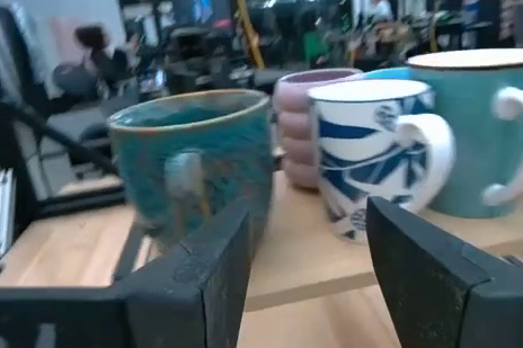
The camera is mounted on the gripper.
the dark mug located at (x=192, y=157) less than 8 inches from the end effector fingertips
Answer yes or no.
Yes.
